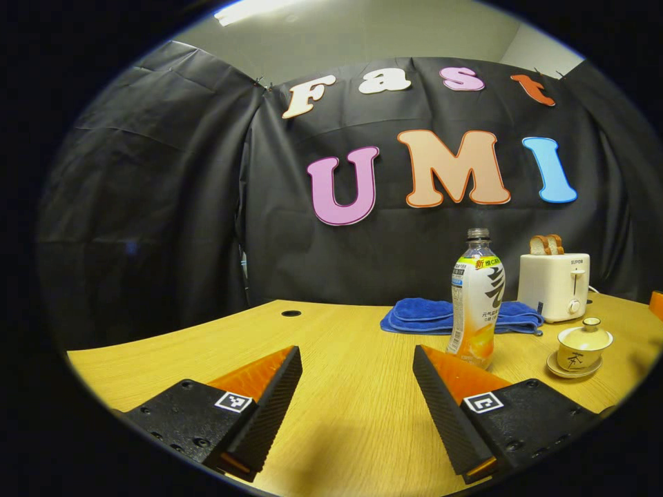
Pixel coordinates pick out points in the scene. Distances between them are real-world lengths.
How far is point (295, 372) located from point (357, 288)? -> 71.4cm
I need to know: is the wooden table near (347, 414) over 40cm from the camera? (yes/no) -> No
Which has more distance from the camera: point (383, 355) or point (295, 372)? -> Point (383, 355)
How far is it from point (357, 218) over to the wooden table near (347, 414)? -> 72.5cm
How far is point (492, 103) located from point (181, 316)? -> 159.4cm
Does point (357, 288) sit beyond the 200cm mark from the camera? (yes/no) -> No
